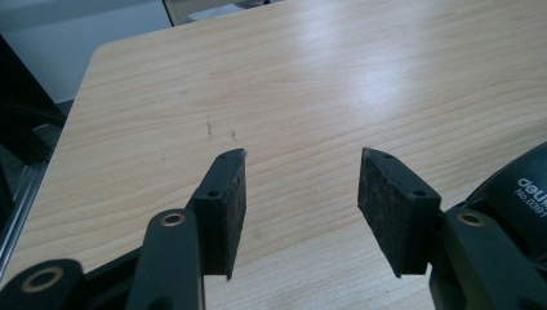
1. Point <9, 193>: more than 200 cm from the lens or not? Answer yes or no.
no
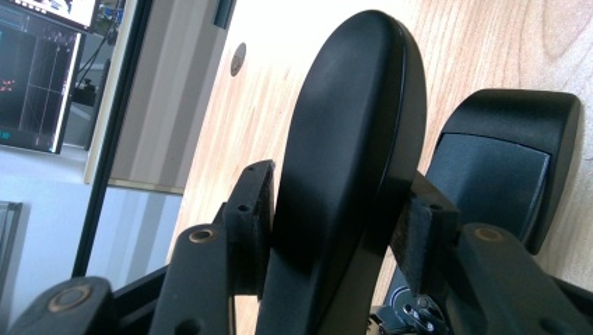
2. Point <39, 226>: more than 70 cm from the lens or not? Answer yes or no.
yes
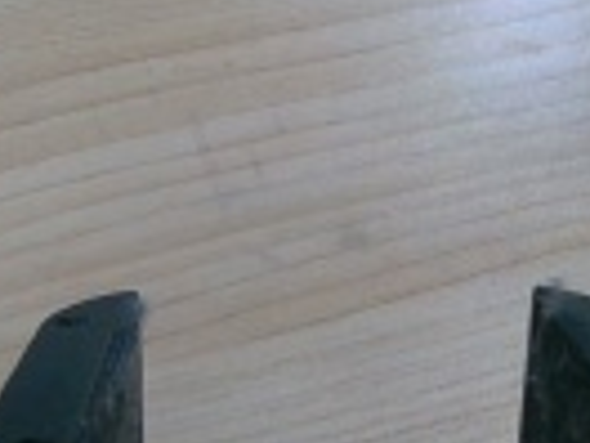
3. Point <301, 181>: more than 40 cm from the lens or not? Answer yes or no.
no
